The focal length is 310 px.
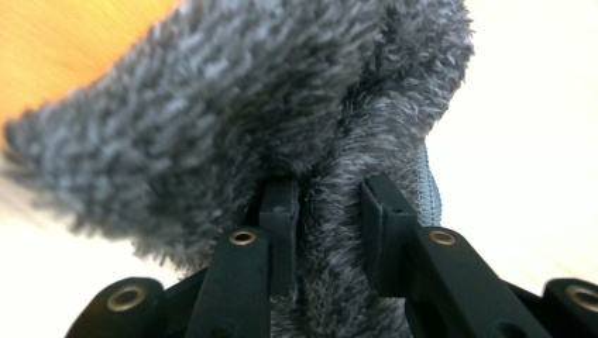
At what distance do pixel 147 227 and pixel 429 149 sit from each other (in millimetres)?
142

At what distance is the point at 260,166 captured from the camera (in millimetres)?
93

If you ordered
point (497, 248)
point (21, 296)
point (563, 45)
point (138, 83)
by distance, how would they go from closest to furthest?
point (138, 83)
point (21, 296)
point (497, 248)
point (563, 45)

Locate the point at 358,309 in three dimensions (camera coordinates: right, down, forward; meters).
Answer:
(0.018, 0.041, 0.089)

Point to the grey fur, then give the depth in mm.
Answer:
(270, 106), 81 mm

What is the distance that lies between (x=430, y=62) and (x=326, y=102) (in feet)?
0.127

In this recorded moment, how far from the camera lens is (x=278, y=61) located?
74 mm

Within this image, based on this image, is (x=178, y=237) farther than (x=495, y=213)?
No

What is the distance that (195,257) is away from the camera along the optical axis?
87mm

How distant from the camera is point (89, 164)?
68 mm

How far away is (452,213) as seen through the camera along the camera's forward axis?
15.7cm

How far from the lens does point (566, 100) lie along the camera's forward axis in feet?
0.597

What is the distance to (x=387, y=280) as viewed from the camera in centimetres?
8.0

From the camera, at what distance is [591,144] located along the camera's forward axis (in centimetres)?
17.6

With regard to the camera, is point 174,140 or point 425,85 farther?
point 425,85

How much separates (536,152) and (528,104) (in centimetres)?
2.9

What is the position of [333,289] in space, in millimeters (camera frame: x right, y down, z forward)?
(10, 36, 90)
